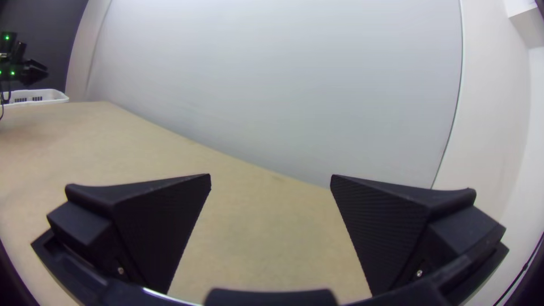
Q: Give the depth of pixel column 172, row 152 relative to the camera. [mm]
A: 472 millimeters.
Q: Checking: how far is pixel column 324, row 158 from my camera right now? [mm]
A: 597 millimeters.
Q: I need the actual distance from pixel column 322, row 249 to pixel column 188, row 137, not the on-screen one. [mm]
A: 579 millimeters.
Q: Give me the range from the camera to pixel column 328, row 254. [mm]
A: 259 millimeters.
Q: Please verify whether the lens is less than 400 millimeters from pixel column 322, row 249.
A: Yes.
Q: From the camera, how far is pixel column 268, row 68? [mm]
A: 589 millimeters.
